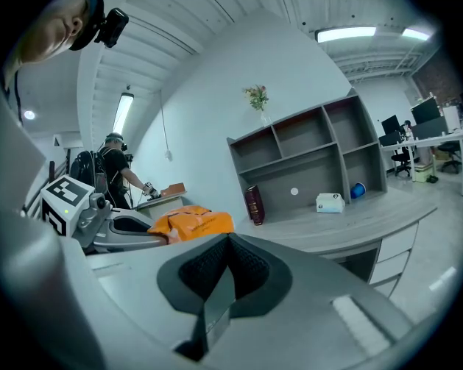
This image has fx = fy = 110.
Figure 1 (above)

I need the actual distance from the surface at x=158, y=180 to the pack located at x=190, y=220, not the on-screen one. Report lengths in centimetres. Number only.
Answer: 194.5
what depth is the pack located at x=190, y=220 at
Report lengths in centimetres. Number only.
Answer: 14.6
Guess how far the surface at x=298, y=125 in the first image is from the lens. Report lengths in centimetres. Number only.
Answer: 60.7
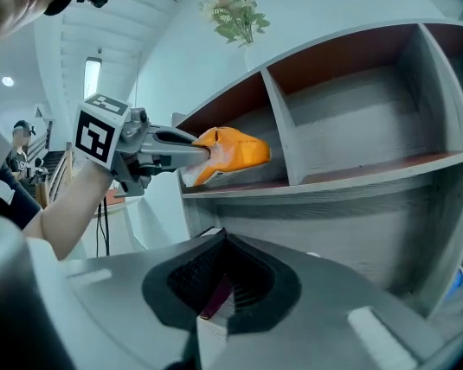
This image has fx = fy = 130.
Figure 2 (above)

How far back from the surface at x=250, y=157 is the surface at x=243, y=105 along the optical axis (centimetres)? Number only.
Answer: 10.1
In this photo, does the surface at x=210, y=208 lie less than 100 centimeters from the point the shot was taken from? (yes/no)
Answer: yes
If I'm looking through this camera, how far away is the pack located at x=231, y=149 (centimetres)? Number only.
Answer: 18.2
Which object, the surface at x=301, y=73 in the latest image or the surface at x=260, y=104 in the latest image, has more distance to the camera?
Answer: surface at x=260, y=104 in the latest image
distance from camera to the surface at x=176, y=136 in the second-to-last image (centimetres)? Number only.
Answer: 126.7
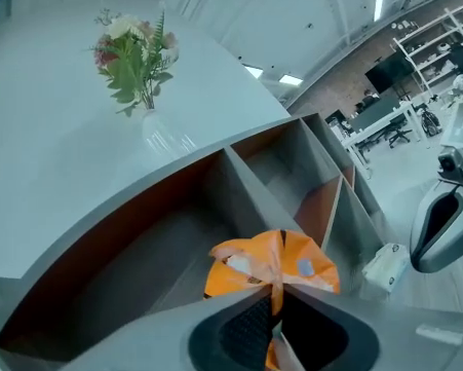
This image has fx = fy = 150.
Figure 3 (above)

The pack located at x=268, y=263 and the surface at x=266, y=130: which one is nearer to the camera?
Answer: pack located at x=268, y=263
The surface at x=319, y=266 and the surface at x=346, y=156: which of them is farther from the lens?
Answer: surface at x=346, y=156
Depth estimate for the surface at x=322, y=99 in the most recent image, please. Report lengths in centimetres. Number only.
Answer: 380.2
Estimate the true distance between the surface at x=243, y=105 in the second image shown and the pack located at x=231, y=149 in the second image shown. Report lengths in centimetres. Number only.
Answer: 19.4
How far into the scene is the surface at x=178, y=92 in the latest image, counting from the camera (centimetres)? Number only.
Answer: 42.0
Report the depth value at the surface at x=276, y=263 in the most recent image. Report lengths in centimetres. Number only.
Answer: 9.4
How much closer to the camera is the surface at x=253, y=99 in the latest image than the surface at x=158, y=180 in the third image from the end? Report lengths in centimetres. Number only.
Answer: 108.4
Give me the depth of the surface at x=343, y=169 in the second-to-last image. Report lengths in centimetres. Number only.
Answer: 23.2
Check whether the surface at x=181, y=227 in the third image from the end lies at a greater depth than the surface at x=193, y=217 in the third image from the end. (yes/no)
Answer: no
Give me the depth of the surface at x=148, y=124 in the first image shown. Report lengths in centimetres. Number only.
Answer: 170.5
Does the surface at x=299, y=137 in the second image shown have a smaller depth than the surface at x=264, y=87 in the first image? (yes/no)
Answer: yes
